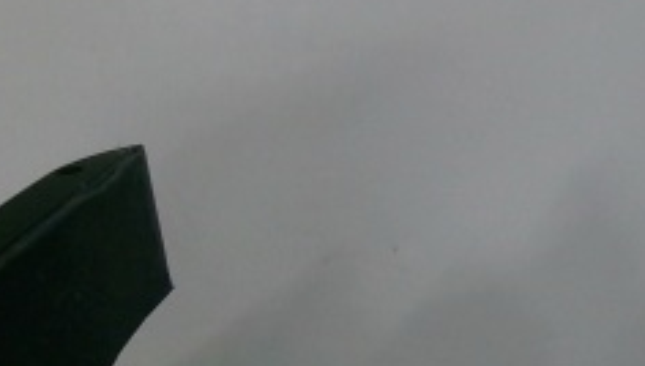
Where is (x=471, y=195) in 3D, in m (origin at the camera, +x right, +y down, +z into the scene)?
(0.035, 0.003, 0.135)

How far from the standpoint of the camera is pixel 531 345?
11.7cm

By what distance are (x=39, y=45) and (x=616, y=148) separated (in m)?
0.152

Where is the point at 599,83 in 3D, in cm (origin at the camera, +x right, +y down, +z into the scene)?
(7.3, -2.6, 14.8)

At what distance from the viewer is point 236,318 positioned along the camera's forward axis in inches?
4.98

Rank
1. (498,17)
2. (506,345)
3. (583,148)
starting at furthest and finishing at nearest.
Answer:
(498,17)
(583,148)
(506,345)

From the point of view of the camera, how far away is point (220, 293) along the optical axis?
12.9 cm

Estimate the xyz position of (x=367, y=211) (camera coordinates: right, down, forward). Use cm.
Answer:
(1.1, 0.7, 13.6)

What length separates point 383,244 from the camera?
13.1 centimetres

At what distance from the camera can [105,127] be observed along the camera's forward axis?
15.3 cm

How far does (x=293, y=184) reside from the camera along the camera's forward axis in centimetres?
14.1

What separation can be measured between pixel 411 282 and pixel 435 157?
0.033 metres

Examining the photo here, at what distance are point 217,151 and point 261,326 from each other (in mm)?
45

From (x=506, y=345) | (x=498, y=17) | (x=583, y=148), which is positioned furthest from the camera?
(x=498, y=17)

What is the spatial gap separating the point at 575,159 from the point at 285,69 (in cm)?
7.7

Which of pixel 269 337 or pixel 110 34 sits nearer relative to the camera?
pixel 269 337

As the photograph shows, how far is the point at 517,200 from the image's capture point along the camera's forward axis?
13.3cm

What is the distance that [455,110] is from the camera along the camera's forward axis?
0.484 feet

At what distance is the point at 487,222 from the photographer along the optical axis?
0.432ft

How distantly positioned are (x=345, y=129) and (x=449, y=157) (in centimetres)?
2.6

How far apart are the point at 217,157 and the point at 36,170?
0.136 ft

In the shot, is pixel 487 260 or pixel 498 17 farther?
pixel 498 17

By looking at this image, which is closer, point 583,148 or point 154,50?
point 583,148
